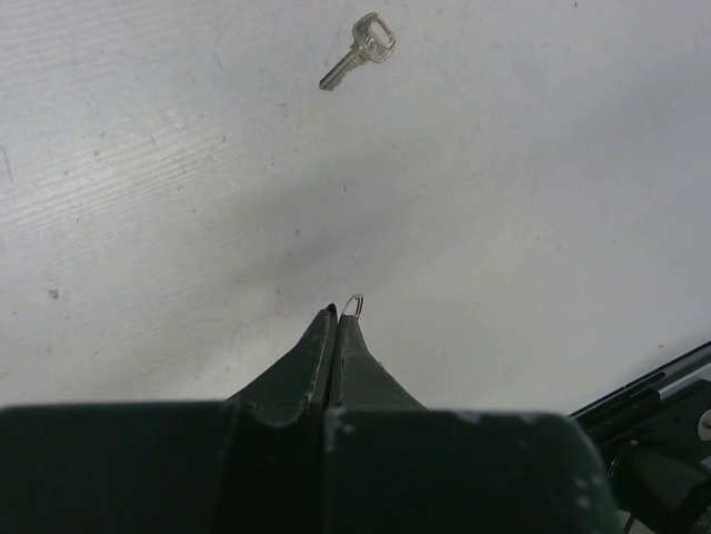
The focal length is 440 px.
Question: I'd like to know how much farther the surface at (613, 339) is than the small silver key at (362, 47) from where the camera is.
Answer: approximately 0.09 metres

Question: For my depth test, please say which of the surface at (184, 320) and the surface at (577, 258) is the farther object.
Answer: the surface at (577, 258)

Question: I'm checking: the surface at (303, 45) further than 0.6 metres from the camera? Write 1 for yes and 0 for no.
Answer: 0

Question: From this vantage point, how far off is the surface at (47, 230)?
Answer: approximately 0.22 metres

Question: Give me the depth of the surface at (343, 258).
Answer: approximately 0.27 metres

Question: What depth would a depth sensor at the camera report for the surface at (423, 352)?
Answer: approximately 0.30 metres

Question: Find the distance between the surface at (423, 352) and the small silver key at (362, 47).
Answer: approximately 0.19 metres

